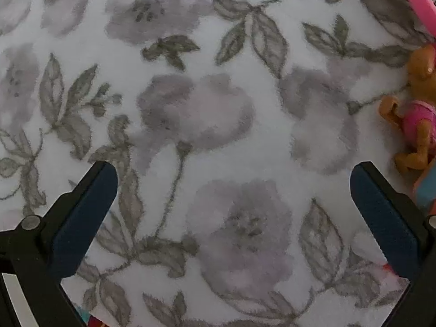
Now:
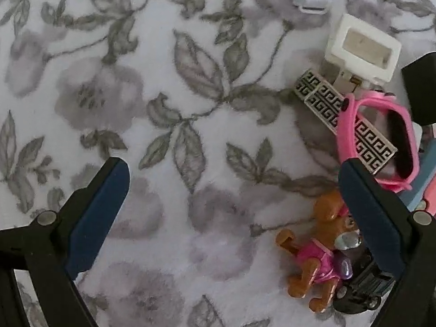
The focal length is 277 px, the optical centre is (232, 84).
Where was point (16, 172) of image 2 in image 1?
[66, 114]
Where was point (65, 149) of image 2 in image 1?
[125, 69]
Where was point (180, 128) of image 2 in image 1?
[252, 16]
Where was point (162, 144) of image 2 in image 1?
[237, 34]
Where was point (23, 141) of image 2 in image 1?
[72, 77]
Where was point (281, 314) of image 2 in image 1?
hidden
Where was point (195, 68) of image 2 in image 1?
out of view
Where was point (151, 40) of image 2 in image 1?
out of view
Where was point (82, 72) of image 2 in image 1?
out of view
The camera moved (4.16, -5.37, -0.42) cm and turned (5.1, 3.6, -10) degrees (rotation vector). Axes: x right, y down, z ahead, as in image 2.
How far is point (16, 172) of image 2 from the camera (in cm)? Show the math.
Match in image 1: (66, 114)
Lens distortion: too large to triangulate
Depth by eye ≈ 15.6 cm
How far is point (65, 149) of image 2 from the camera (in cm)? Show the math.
Match in image 1: (125, 69)
Lens distortion: too large to triangulate
Depth by eye ≈ 16.6 cm
